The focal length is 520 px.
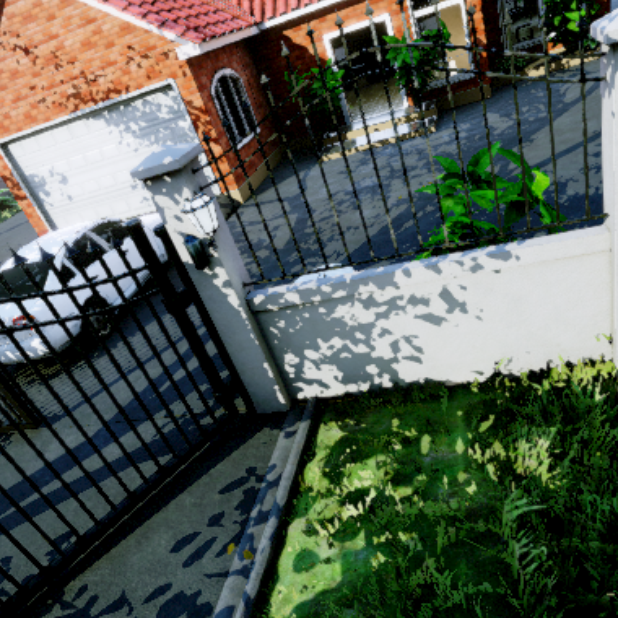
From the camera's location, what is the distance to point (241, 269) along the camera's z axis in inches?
187

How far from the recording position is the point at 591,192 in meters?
7.16

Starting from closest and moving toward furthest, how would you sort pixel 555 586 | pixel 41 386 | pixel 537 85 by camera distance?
pixel 555 586, pixel 41 386, pixel 537 85

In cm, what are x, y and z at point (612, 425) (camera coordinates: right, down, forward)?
(230, 89, 378)

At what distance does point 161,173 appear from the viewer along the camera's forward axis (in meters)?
4.09

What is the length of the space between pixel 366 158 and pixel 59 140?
7.32 m

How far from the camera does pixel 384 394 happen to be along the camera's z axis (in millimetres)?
4962

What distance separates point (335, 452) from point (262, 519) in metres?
0.85

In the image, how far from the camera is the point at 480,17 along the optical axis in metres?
12.9

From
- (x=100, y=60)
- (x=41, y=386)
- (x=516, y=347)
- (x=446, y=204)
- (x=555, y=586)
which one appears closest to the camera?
(x=555, y=586)

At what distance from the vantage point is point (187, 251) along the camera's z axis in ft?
14.2

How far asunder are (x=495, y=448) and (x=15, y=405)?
212 inches

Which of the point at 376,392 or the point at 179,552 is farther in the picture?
the point at 376,392

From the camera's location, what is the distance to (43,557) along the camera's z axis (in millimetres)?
4506

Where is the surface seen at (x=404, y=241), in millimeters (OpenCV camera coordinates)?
(1431, -970, 7768)

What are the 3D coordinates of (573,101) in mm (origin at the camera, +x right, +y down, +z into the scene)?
(5617, -4338, 11138)

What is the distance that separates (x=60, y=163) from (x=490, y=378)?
1231 centimetres

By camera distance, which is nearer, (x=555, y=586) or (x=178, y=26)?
(x=555, y=586)

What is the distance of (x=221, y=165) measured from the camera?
12.2m

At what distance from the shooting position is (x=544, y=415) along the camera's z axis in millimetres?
4075

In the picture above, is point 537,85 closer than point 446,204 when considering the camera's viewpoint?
No

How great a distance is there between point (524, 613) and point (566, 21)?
14.9 m

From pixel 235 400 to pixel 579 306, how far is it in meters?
3.48
